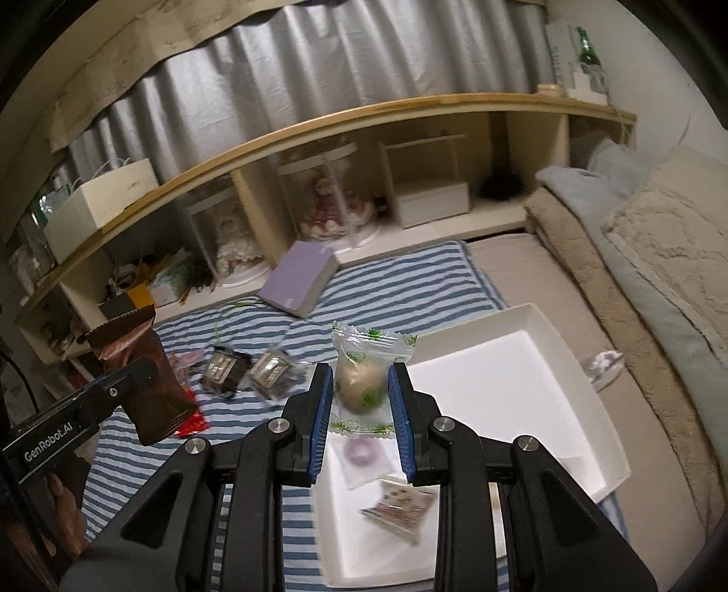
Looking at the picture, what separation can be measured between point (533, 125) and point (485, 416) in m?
0.66

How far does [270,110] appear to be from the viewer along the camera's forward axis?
0.59 m

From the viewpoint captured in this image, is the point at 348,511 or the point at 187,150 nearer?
the point at 348,511

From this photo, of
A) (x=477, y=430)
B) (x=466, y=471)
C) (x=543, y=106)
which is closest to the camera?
(x=466, y=471)

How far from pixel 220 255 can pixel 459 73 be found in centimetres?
78.4

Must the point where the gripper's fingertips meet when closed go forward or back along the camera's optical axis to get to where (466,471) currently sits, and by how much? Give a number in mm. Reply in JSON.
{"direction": "back", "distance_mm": 75}

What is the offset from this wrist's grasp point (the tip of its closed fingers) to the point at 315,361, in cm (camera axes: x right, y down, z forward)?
(-6.2, 5.3, 26.1)

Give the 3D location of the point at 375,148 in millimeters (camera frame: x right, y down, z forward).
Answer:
(36, -325, 546)

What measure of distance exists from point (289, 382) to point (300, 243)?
0.901 feet

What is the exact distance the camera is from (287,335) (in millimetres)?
435

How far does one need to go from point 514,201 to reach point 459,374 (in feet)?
1.65

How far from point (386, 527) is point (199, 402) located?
0.33 meters

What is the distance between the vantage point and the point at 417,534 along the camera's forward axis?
199 mm

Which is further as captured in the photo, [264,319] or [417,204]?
[417,204]

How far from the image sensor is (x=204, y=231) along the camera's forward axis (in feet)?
1.79

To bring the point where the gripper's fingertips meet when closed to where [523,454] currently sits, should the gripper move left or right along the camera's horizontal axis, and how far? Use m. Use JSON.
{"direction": "right", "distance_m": 0.044}

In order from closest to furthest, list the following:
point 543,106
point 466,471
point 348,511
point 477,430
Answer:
point 466,471
point 348,511
point 477,430
point 543,106

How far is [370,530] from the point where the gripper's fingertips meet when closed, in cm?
21.5

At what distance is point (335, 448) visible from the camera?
0.949ft

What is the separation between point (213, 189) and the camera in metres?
0.49

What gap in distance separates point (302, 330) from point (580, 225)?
0.50 meters

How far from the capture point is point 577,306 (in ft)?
1.17

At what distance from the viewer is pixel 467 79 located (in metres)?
0.56

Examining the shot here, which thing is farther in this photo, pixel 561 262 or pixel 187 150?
pixel 187 150

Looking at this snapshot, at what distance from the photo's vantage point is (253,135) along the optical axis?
625mm

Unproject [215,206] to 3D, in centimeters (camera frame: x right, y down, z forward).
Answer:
(-30.3, -19.5, 51.9)

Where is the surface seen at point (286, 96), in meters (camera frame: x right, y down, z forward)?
(-0.186, -0.522, 0.570)
